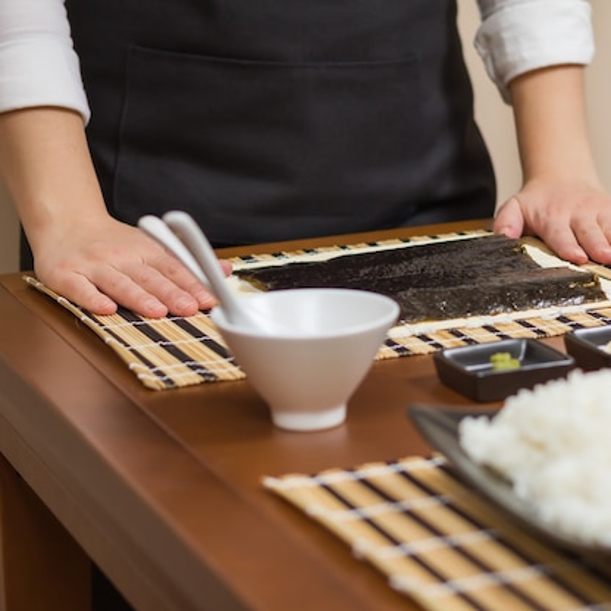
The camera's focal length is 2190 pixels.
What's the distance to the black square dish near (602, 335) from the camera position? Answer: Approx. 54.5 in.
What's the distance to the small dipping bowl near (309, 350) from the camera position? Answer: Approx. 48.0 in.
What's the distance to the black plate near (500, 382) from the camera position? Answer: Approx. 51.5 in.
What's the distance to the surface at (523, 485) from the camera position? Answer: Approx. 43.2 in.
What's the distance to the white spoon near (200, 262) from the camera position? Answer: Approx. 49.6 in.
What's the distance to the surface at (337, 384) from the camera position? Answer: Approx. 49.1 in.
